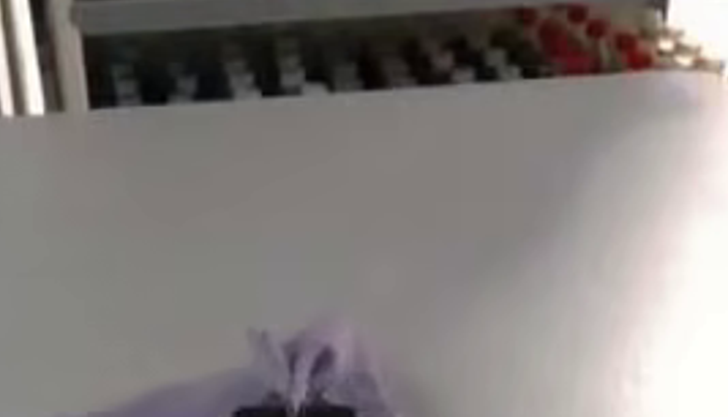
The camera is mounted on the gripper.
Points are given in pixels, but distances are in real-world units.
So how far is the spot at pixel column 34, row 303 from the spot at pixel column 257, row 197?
12.3 cm
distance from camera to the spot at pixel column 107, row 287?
35.7 cm
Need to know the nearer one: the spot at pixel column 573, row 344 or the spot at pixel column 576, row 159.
the spot at pixel column 573, row 344
